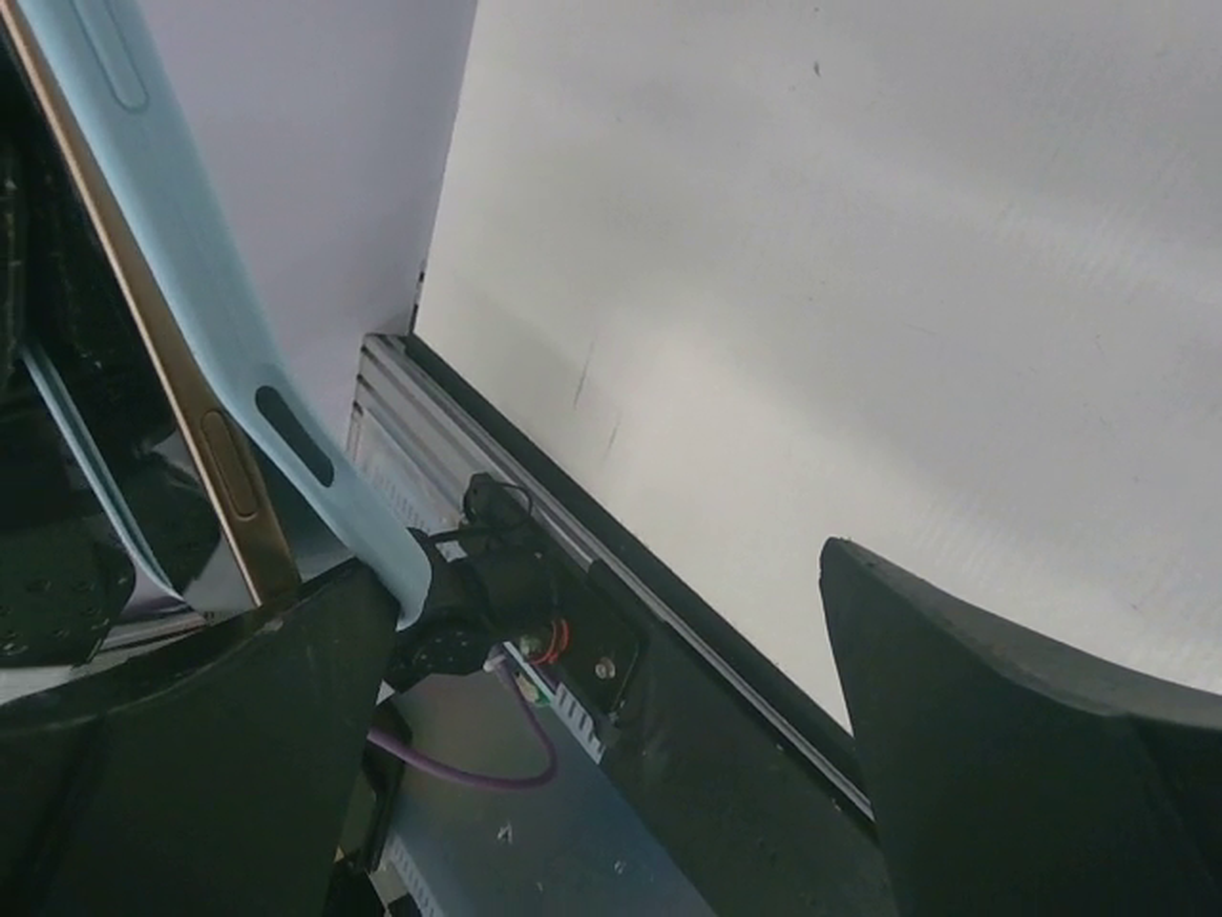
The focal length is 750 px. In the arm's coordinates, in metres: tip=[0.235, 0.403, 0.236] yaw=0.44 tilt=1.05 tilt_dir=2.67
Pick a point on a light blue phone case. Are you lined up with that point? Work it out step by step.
Light blue phone case: at (96, 42)
Going straight down, the gripper lands at: (1007, 463)
Offset right in the picture ≈ 0.004 m
Offset up in the picture ≈ 0.073 m
Picture right, in the arm's axes = (cos(yaw), sin(yaw)) = (cos(0.44), sin(0.44)) = (0.905, 0.426)
Picture up, in the arm's axes = (-sin(yaw), cos(yaw)) = (-0.426, 0.905)
Move = offset right × picture right + offset up × picture up = 0.004 × (0.905, 0.426) + 0.073 × (-0.426, 0.905) = (-0.027, 0.068) m
New position = tip + move = (0.235, 0.403) + (-0.027, 0.068) = (0.208, 0.471) m
Distance to move = √((-0.027)² + 0.068²) = 0.073 m
Lined up (within 0.02 m)? 0.073 ≥ 0.02, so no
